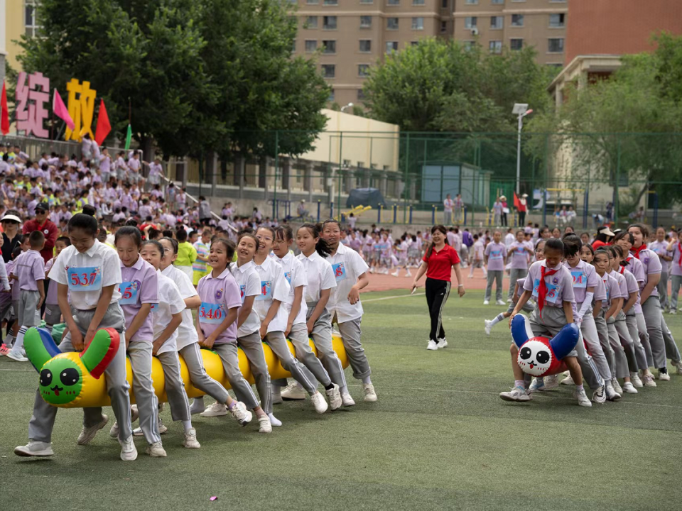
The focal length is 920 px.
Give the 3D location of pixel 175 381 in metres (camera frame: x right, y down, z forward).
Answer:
(-1.30, 1.00, 7.27)

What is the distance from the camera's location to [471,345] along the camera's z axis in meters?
14.6

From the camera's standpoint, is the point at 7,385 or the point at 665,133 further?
the point at 665,133

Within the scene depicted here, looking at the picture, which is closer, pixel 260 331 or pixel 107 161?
pixel 260 331

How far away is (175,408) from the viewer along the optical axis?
7.38 meters

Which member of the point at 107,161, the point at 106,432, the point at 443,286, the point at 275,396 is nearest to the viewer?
the point at 106,432

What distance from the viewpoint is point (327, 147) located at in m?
47.3

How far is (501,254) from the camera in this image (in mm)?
21703

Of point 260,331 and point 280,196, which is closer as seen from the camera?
point 260,331

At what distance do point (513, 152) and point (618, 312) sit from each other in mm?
31602

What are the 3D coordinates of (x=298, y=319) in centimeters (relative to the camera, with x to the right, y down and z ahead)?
(-41, 62, 895)

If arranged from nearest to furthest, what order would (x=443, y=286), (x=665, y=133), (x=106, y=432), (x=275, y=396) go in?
1. (x=106, y=432)
2. (x=275, y=396)
3. (x=443, y=286)
4. (x=665, y=133)

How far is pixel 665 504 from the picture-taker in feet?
20.1

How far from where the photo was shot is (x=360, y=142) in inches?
1661

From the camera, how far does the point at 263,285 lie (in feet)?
28.5

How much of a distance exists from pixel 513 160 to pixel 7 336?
31634mm

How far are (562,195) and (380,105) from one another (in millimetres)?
30730

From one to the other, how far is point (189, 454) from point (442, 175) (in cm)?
3476

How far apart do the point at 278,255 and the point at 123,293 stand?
8.17ft

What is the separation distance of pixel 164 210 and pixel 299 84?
49.0ft

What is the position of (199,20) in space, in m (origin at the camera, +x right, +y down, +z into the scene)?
(-5.97, -9.94, 39.00)

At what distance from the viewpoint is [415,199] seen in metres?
41.5

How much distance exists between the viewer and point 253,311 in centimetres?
833
